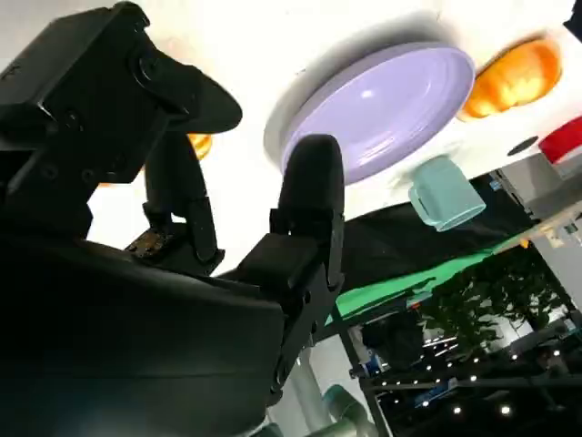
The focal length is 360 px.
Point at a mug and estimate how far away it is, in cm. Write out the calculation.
Pixel: (446, 200)
Endpoints: (417, 211), (466, 178)
Apparent size = sqrt((466 - 417)^2 + (211 - 178)^2) = 59 px
True size ≈ 8.3 cm
Distance = focal length * true size / apparent size = 360 * 8.3 / 59 = 50.6 cm
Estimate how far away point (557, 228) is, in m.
2.26
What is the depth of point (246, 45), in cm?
22.0
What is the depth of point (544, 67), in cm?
33.3
